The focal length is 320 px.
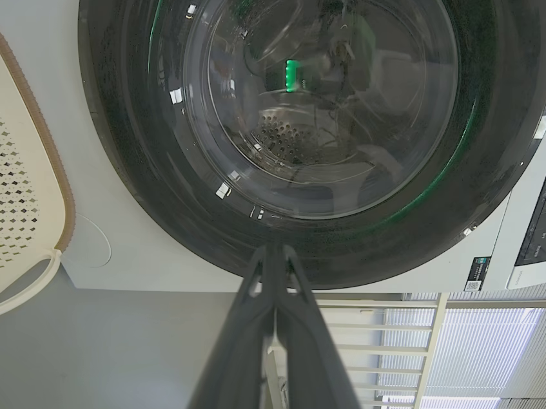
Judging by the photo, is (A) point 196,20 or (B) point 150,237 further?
(B) point 150,237

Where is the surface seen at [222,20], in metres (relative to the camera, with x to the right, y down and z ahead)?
(-0.053, -0.188, 0.319)

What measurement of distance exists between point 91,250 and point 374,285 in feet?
1.387

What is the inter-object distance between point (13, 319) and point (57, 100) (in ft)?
1.042

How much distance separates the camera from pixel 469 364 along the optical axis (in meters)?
1.536

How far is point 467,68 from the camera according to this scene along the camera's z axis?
0.281 metres

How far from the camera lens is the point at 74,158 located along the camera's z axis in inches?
15.95

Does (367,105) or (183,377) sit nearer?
(367,105)

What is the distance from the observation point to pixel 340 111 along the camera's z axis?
349 millimetres

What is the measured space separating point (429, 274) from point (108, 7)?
0.460 metres

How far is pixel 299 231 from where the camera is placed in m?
0.378

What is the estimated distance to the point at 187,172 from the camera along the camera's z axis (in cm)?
35.9

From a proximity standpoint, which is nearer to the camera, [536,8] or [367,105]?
[536,8]

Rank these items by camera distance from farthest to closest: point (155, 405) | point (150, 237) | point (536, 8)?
point (155, 405) → point (150, 237) → point (536, 8)

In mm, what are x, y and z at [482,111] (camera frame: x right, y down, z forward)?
(196, -87, 286)

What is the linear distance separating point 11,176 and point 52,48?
16.4 cm

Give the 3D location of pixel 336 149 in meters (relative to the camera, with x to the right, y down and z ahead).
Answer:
(0.074, -0.064, 0.367)

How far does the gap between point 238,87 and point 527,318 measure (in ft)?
5.392

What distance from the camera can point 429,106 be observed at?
31.6 cm

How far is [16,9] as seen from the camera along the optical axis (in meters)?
0.319

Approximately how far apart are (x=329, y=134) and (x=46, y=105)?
0.335 metres

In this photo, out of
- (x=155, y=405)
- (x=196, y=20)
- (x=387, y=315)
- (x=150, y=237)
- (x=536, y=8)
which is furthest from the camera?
(x=387, y=315)

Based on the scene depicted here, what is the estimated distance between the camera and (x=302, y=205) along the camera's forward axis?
382 mm
